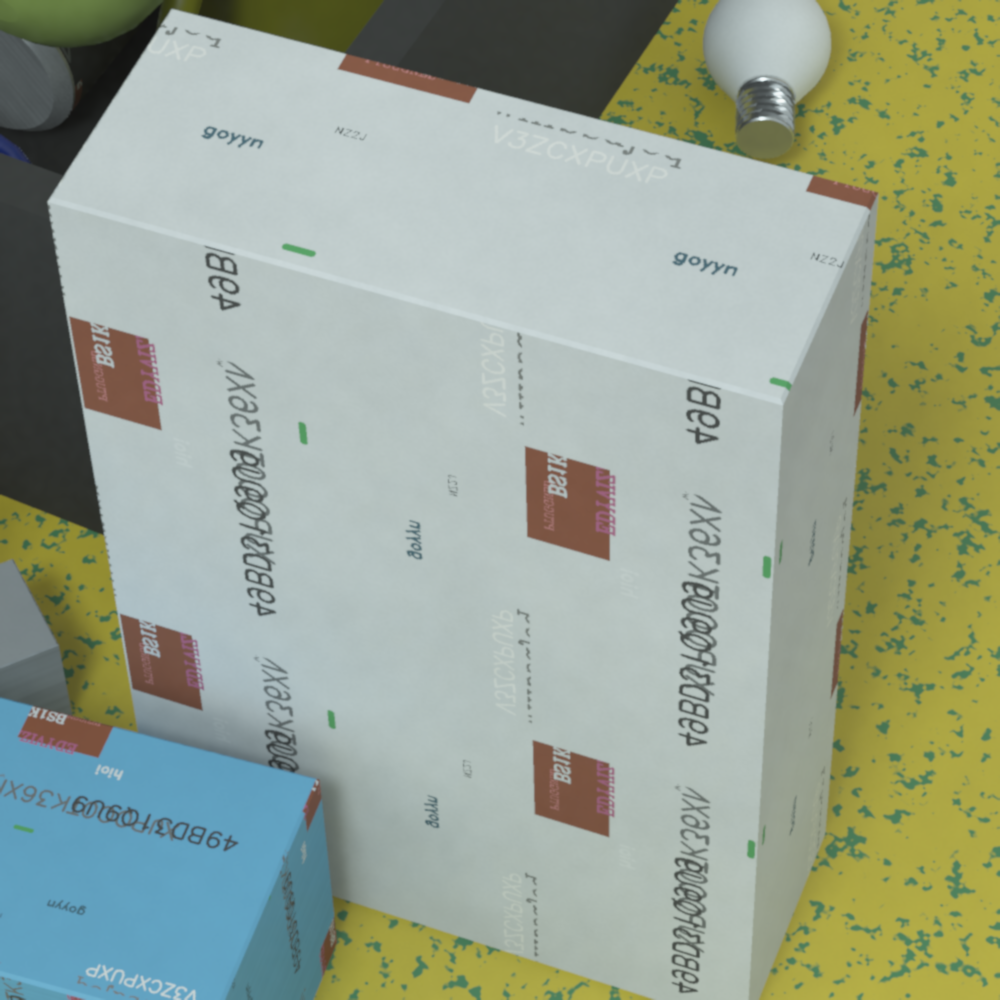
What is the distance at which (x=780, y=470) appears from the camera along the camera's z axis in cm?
69.6

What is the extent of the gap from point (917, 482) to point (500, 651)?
21.7 centimetres

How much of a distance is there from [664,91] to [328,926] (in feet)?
1.00

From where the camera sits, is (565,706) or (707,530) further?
(565,706)

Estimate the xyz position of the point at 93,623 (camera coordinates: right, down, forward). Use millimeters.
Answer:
(-105, 32, 935)

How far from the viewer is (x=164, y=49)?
74.3 centimetres

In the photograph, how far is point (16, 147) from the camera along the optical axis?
0.97 meters

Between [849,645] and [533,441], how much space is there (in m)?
0.23

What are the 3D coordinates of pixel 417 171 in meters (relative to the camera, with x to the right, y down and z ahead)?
(-0.016, -0.065, 0.720)

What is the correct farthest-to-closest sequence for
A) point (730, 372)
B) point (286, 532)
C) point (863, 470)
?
point (863, 470) → point (286, 532) → point (730, 372)

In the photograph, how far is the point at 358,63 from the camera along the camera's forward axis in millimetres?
739

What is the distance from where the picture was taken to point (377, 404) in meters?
0.73

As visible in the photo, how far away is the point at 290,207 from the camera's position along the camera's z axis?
2.343 feet

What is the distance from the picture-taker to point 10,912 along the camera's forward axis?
797 mm

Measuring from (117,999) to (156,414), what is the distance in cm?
12.8

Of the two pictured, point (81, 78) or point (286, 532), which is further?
point (81, 78)

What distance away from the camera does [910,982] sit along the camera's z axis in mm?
862

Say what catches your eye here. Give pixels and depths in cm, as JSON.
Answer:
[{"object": "bulb", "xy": [766, 65], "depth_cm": 101.9}]
